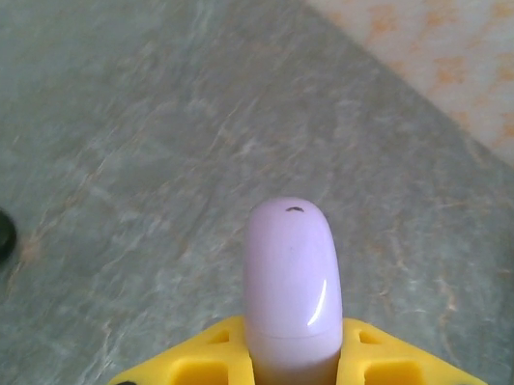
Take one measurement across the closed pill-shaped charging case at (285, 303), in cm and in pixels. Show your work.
True size ~ 1.9 cm
Edges: (245, 306), (341, 301)
Size in the image = sqrt((341 - 245)**2 + (306 - 301)**2) = 96 px
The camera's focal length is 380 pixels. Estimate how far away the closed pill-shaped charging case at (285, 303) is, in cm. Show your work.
Distance from the camera = focal length * true size / size in the image = 380 * 1.9 / 96 = 7.5 cm
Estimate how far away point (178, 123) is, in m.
0.36
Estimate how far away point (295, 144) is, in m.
0.41
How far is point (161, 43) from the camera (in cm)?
42.0
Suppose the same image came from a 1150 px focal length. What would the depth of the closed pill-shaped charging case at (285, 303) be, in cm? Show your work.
Distance from the camera = focal length * true size / size in the image = 1150 * 1.9 / 96 = 22.8 cm
